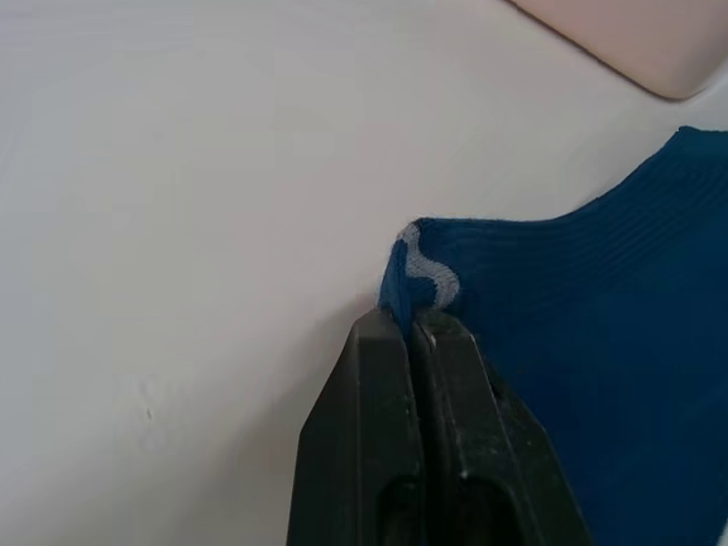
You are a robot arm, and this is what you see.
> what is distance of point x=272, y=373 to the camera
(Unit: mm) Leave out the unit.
133
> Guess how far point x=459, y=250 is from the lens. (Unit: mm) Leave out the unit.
111
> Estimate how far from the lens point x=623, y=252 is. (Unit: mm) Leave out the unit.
138
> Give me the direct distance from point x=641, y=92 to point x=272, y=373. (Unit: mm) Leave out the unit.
341
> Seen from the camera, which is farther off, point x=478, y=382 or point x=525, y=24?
point x=525, y=24
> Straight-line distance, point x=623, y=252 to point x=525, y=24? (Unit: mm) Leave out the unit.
295
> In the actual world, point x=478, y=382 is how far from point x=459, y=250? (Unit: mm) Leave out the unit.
47
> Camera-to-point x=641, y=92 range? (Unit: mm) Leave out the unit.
349
